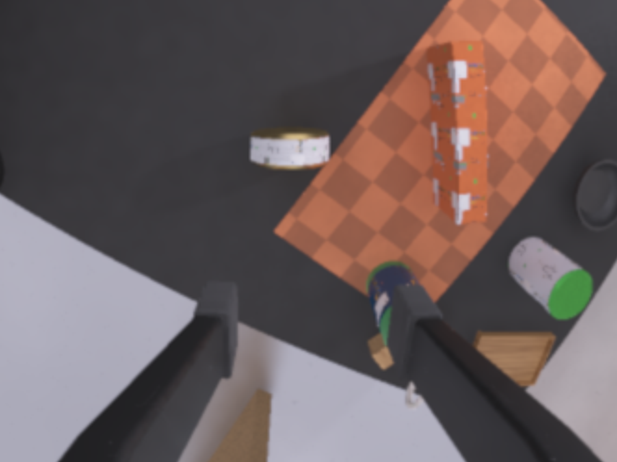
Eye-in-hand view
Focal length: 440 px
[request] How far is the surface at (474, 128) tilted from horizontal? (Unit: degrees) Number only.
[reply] 0
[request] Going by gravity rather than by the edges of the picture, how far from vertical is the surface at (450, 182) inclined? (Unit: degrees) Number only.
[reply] 2
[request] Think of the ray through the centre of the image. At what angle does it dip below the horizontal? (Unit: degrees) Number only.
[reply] 71
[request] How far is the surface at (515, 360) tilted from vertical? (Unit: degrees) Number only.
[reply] 90
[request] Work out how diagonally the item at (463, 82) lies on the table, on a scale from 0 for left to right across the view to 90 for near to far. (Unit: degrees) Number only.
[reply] 85
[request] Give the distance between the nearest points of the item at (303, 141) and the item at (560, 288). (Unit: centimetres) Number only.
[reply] 29.1
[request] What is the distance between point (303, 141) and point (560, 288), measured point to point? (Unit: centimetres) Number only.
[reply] 33.7
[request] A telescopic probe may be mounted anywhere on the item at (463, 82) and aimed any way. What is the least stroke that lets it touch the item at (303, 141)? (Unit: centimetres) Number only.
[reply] 12.8
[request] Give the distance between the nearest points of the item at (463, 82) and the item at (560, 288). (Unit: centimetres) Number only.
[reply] 11.4
